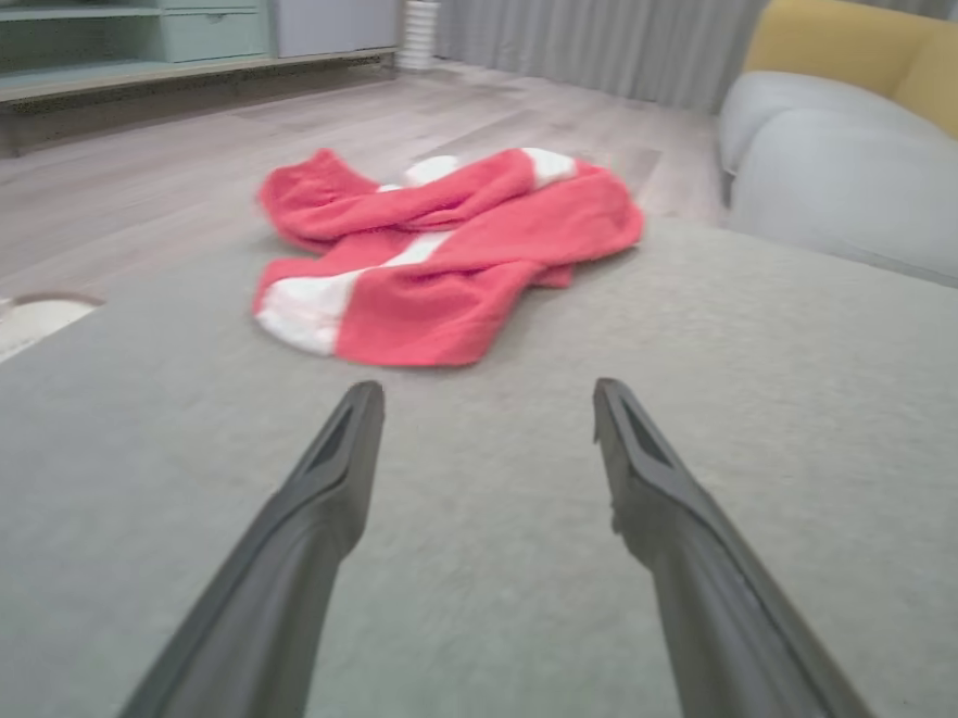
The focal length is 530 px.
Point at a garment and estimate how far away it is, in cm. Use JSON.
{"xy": [443, 254], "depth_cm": 26.1}
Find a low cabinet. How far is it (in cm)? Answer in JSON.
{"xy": [116, 16], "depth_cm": 155.0}
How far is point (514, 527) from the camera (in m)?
0.180
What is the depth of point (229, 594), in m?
0.062
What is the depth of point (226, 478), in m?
0.187
